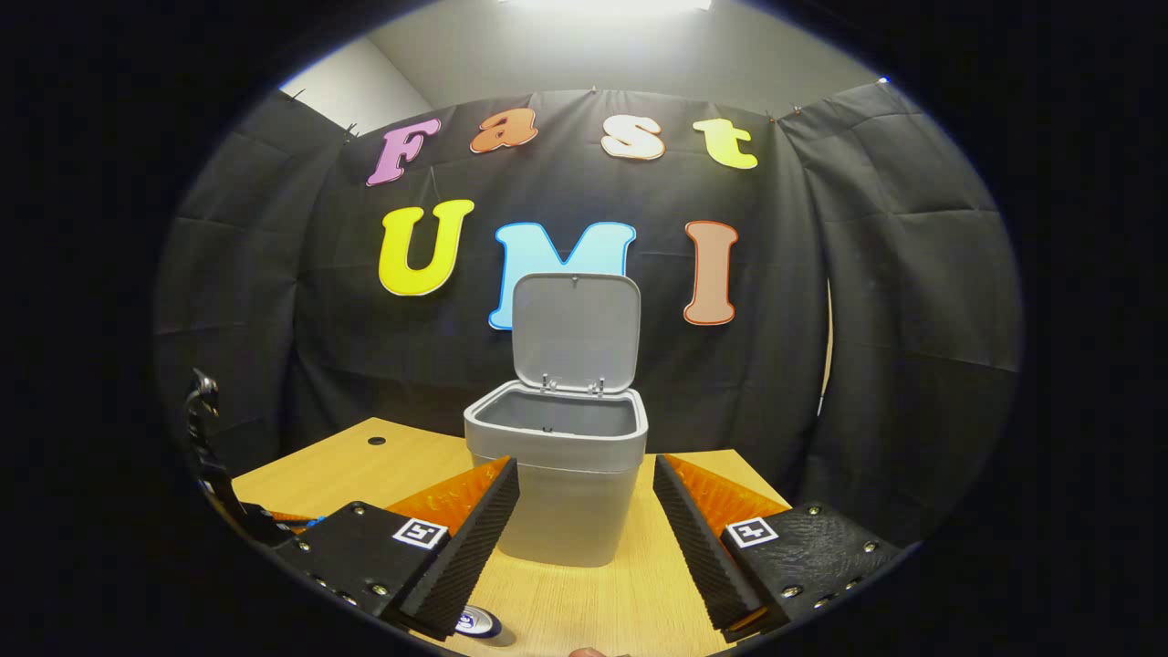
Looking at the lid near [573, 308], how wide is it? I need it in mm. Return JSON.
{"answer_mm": 192}

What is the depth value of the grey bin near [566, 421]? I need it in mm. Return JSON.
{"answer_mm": 465}

